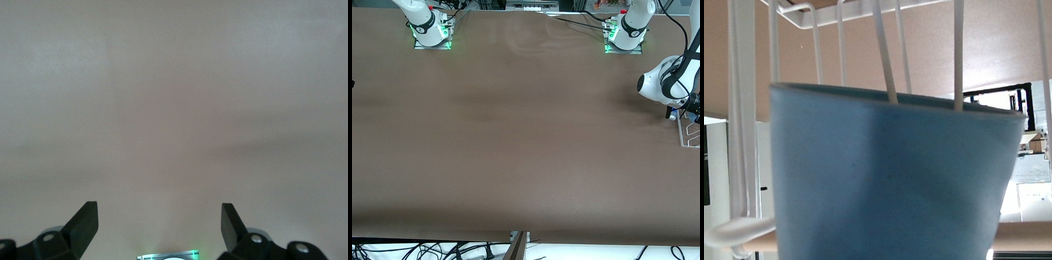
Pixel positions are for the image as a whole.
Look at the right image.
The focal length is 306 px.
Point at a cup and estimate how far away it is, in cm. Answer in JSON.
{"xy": [887, 225], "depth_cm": 8.9}
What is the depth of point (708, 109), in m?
0.556
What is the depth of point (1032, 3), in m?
0.255
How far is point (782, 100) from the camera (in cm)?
8.1
